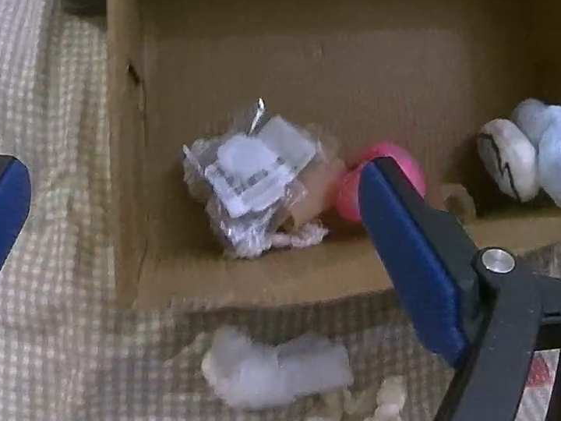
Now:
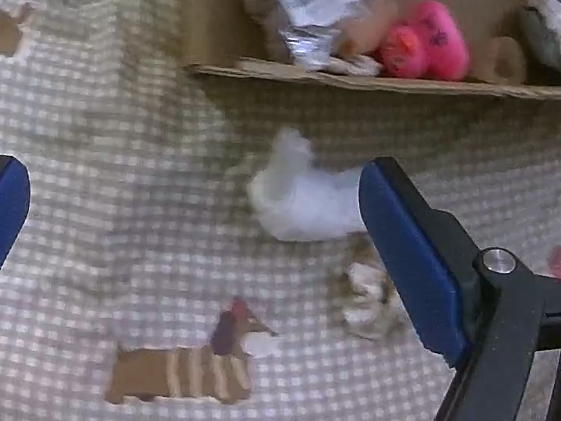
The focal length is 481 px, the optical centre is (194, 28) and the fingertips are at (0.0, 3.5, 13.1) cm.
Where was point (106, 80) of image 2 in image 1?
[62, 276]
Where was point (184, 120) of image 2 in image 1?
[137, 310]
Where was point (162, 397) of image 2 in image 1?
out of view
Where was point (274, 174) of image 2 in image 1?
[221, 359]
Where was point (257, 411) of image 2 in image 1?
out of view
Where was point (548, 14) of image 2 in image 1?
[503, 145]
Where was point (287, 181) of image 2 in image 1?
[232, 365]
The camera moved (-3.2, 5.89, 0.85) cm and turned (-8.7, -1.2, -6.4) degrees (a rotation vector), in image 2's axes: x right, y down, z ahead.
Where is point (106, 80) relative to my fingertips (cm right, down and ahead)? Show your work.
Same point in image 1: (62, 276)
Lens distortion: too large to triangulate
Depth by eye ≈ 22.2 cm
Right of the camera = (x - centre x) * depth / focal length = (106 - 194) * 22.2 / 481 = -4.1 cm
Down from the camera = (y - centre y) * depth / focal length = (80 - 28) * 22.2 / 481 = 2.4 cm
From the fingertips = (right, down, depth) - fingertips = (-4.1, 2.4, 22.2) - (0.0, 3.5, 13.1) = (-4.1, -1.1, 9.1) cm
Between the fingers? no
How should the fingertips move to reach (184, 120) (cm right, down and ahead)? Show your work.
Same point in image 1: (137, 310)
Lens distortion: too large to triangulate
Depth by eye ≈ 21.7 cm
Right of the camera = (x - centre x) * depth / focal length = (184 - 194) * 21.7 / 481 = -0.5 cm
Down from the camera = (y - centre y) * depth / focal length = (120 - 28) * 21.7 / 481 = 4.2 cm
From the fingertips = (right, down, depth) - fingertips = (-0.5, 4.2, 21.7) - (0.0, 3.5, 13.1) = (-0.5, 0.7, 8.6) cm
Between the fingers? no
